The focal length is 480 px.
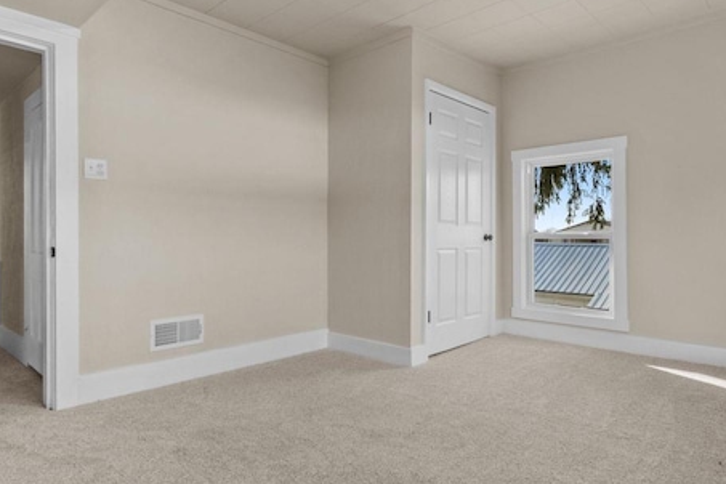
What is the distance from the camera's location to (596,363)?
11.9 ft

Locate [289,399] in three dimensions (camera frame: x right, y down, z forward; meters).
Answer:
(-0.44, 0.96, 2.90)

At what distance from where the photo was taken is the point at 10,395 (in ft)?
10.1

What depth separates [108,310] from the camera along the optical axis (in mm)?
3080

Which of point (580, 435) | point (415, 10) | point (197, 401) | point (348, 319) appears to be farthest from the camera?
point (348, 319)

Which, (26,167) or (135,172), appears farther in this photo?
(26,167)

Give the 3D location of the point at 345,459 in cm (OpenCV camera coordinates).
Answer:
(-7, 96, 209)

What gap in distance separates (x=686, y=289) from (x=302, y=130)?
340cm

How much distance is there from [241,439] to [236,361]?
1400mm

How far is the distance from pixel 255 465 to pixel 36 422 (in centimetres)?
138

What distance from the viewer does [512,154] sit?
4.71 meters

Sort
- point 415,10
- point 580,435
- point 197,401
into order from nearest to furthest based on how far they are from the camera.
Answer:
1. point 580,435
2. point 197,401
3. point 415,10

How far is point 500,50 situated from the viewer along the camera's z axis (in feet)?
13.9

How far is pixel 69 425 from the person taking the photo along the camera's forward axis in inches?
100

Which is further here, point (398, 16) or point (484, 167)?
point (484, 167)

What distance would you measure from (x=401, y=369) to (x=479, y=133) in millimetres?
2338

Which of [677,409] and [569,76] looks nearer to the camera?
[677,409]

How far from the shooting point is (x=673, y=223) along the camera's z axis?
3.73 meters

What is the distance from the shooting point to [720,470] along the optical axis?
1.92 m

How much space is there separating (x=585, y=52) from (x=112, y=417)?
4.54 metres

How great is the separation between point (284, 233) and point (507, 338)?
90.9 inches

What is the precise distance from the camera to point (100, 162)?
305 cm

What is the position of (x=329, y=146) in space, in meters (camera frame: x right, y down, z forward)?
(-0.30, -0.86, 4.39)
